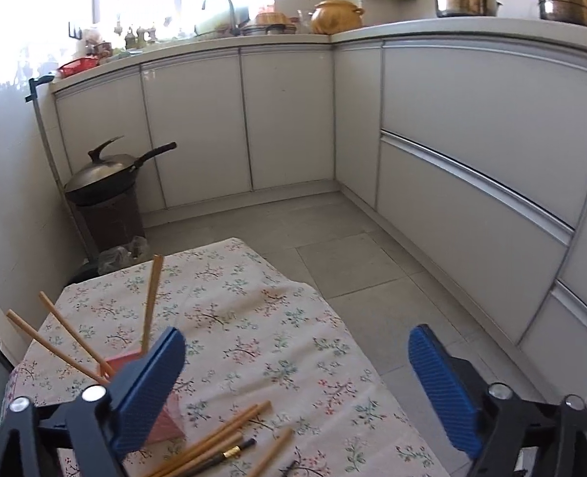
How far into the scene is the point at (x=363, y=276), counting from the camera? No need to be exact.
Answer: Roughly 0.96 m.
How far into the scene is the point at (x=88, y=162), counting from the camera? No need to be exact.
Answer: Roughly 1.04 m.
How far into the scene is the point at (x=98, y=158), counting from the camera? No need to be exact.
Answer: Roughly 0.91 m.
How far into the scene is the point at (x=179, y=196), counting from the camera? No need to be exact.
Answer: Roughly 1.28 m.
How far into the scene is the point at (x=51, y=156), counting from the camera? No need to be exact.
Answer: Roughly 0.69 m.
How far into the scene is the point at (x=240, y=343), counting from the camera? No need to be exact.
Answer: Roughly 0.44 m.
